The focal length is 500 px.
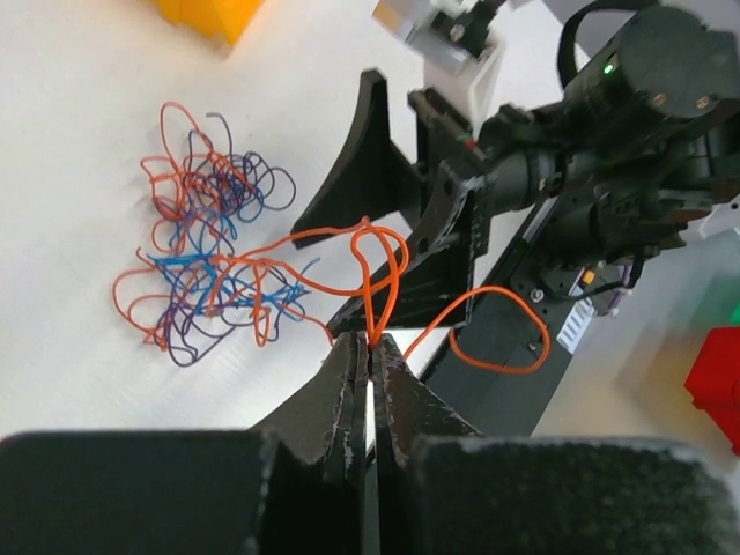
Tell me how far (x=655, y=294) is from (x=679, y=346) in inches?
2.92

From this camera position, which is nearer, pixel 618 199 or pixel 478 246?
pixel 478 246

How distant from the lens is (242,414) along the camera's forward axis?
40.9cm

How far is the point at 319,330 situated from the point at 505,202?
0.715 ft

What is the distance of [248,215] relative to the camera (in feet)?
1.43

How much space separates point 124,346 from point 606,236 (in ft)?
1.43

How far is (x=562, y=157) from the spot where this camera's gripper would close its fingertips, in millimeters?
198

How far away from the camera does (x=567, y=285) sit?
1.836ft

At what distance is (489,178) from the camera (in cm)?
22.7

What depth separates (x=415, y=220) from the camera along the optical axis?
0.35 metres

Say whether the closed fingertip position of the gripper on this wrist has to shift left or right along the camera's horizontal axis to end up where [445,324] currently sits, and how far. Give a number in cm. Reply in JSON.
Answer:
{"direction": "right", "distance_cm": 4.4}

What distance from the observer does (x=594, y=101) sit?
0.814 feet

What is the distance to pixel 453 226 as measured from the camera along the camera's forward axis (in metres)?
0.24

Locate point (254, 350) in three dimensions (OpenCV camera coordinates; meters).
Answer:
(-0.097, 0.061, 0.421)

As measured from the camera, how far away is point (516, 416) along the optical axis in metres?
0.51

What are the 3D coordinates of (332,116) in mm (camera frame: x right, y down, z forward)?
(-37, -156, 487)

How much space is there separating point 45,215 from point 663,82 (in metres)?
0.41

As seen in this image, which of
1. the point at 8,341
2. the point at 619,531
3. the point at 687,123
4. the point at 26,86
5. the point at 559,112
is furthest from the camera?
the point at 26,86

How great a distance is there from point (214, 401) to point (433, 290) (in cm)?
22.0

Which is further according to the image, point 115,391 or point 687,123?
point 115,391

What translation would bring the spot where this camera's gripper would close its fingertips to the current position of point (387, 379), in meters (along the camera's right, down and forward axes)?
(0.004, 0.002, -0.046)

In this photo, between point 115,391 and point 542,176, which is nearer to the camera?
point 542,176

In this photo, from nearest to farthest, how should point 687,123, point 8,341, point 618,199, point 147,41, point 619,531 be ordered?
point 619,531
point 687,123
point 618,199
point 8,341
point 147,41

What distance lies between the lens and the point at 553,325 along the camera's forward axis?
55.0cm

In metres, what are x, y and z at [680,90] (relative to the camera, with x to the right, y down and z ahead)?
(0.143, -0.086, 0.230)

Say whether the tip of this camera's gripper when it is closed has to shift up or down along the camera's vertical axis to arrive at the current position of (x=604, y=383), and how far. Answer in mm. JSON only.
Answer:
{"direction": "down", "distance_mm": 102}
